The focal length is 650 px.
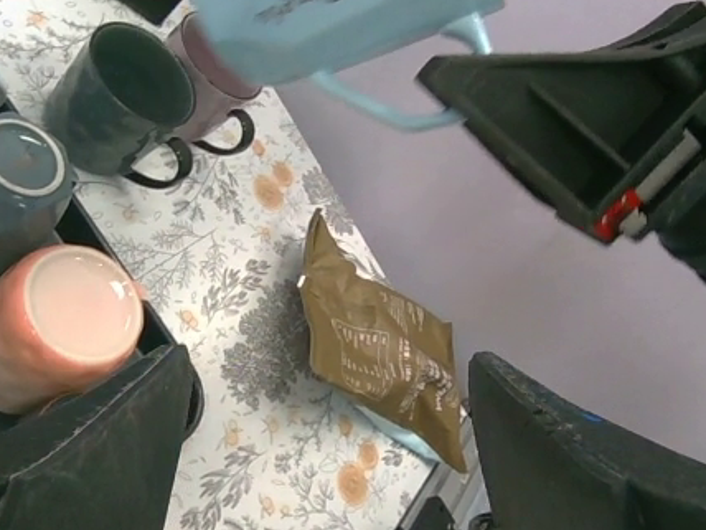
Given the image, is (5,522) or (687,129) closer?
(5,522)

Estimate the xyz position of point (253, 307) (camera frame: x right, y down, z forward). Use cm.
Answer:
(-9.2, 4.0, 59.6)

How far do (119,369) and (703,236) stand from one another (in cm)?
31.3

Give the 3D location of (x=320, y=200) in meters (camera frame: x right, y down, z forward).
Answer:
(-0.037, -0.073, 0.743)

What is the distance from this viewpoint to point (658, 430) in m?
0.745

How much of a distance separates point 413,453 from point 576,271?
0.268 metres

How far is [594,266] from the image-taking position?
27.94 inches

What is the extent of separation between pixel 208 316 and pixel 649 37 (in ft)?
1.314

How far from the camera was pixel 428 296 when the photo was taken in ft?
2.656

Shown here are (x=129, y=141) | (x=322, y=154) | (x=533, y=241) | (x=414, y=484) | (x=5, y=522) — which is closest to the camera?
(x=5, y=522)

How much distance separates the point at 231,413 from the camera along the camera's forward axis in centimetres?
52.7

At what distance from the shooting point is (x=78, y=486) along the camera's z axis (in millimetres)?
85

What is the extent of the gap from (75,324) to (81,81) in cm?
19.7

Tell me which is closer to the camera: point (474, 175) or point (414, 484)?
point (414, 484)

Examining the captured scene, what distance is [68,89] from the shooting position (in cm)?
47.3

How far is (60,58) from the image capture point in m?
0.543

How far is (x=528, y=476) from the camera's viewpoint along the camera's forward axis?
104 mm

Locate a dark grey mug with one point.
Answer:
[124,89]
